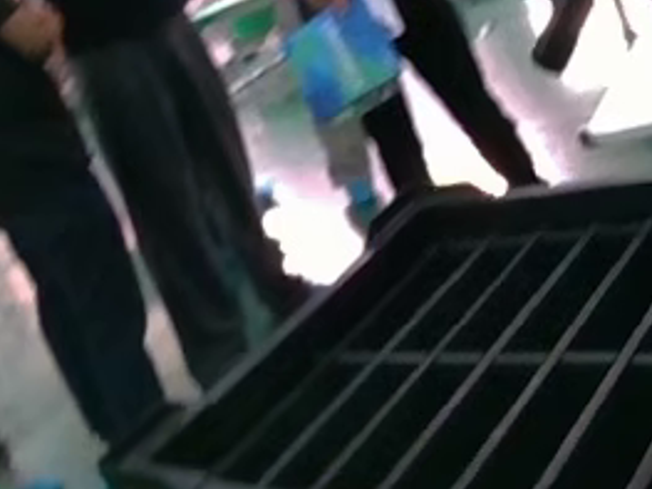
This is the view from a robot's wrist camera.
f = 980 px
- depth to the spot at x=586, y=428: 45.9 cm.
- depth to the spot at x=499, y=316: 60.6 cm.
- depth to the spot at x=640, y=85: 122.0 cm.
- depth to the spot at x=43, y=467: 264.8 cm.
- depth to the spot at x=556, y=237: 67.3 cm.
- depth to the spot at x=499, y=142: 246.7 cm.
